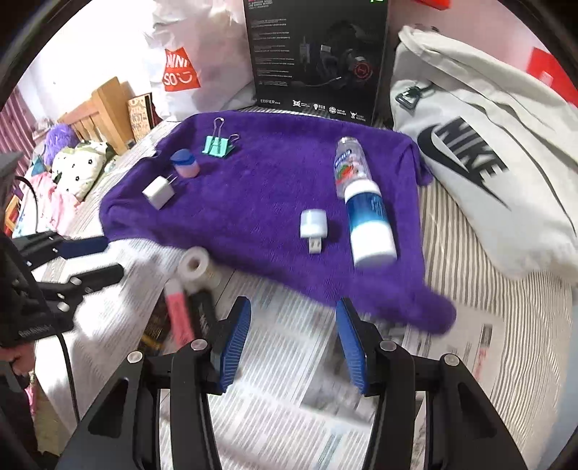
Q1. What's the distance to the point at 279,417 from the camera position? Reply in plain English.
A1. The estimated depth of the point at 279,417 from the camera is 5.1 in.

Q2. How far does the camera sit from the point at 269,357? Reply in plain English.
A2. The camera is separated from the point at 269,357 by 6.2 in.

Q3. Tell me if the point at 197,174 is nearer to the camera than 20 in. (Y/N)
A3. Y

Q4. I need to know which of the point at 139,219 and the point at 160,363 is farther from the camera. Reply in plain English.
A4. Of the point at 139,219 and the point at 160,363, the camera is farther from the point at 139,219.

